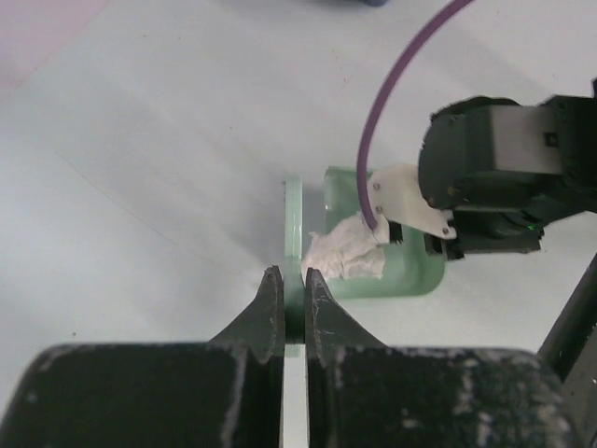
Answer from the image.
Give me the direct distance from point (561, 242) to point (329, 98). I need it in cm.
About 34.9 cm.
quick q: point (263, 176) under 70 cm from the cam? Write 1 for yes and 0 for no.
1
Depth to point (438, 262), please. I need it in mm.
It's about 402 mm away.
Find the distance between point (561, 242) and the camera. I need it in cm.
It's roughly 46.4 cm from the lens.
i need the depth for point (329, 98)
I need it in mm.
Around 474 mm.
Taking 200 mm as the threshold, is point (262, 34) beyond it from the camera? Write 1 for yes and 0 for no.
1
